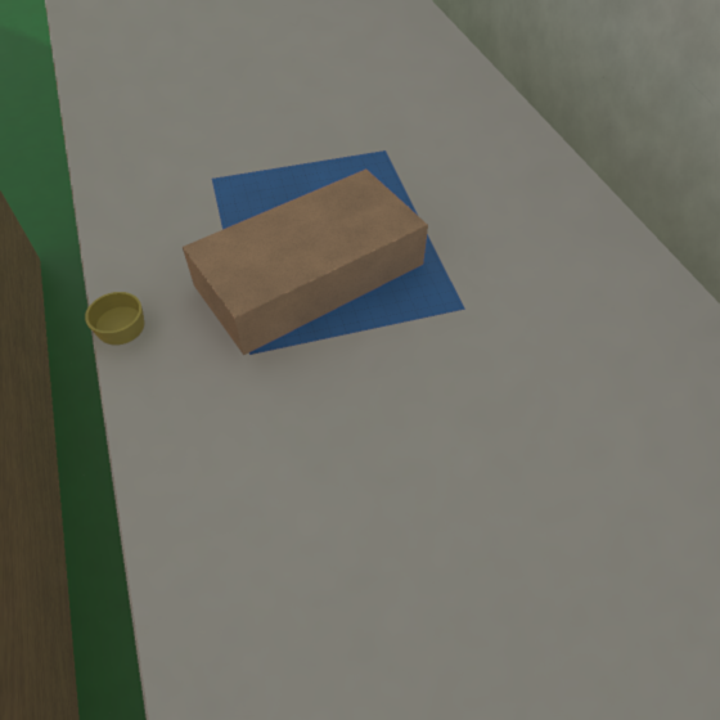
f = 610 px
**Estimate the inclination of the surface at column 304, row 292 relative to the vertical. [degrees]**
Approximately 1°

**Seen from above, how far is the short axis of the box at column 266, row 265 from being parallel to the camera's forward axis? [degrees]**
Approximately 35°

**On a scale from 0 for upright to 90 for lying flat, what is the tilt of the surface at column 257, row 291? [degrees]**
Approximately 90°

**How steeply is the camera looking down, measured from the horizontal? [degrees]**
Approximately 54°

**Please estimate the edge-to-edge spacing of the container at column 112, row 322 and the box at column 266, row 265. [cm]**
Approximately 6 cm

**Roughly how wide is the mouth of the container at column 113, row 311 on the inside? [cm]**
Approximately 5 cm

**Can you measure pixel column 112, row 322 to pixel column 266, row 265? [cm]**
Approximately 16 cm

